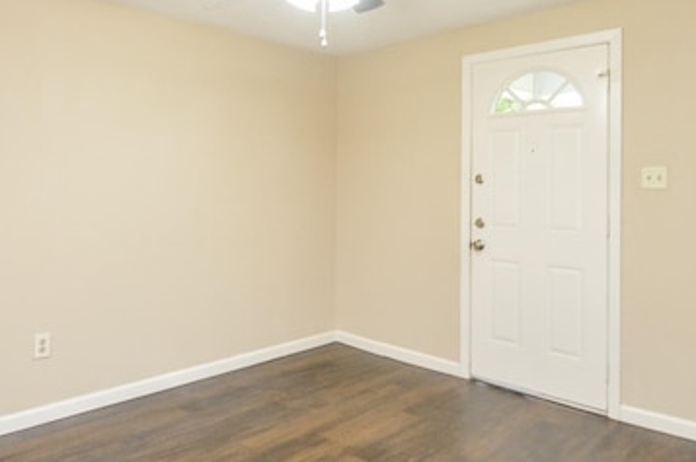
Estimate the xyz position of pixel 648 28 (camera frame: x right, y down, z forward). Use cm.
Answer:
(159, -110, 306)

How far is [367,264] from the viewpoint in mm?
4430

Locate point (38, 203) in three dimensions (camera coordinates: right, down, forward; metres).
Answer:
(-1.67, -0.15, 2.82)

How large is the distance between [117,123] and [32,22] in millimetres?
703

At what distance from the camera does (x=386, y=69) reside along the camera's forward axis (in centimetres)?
418

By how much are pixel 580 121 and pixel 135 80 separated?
104 inches

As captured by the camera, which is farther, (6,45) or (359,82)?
(359,82)

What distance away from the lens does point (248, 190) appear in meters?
3.91

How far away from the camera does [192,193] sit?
3555 mm

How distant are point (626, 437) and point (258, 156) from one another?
2.73 meters

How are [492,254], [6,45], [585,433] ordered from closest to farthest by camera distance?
[6,45] → [585,433] → [492,254]

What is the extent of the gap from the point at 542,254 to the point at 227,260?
6.68 feet

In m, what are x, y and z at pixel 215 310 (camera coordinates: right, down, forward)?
(-0.92, 0.53, 3.77)

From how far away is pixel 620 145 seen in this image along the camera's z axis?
3.20 metres

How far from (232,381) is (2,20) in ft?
8.31

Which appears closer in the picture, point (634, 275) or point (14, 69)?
point (14, 69)

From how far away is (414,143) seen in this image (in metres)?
4.08

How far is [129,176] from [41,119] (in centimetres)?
60

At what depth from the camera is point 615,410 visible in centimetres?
333

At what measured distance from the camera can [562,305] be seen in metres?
3.50

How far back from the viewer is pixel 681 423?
3.14 meters

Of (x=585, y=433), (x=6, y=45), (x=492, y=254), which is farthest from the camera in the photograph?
(x=492, y=254)
